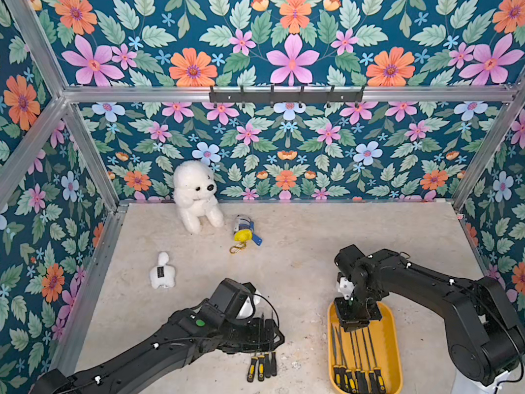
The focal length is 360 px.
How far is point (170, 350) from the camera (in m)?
0.545
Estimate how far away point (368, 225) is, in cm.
117.7
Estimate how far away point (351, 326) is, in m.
0.841
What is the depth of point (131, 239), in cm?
113.5
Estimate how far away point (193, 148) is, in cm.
110.6
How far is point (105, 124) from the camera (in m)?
1.039
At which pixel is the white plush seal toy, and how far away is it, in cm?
(195, 186), 103.2 cm
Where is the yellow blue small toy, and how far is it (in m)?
(242, 229), 1.099 m
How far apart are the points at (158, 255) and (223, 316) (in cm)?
46.8
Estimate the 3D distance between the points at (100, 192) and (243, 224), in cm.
50.8
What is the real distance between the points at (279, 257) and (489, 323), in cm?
62.7
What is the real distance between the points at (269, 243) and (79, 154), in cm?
62.7
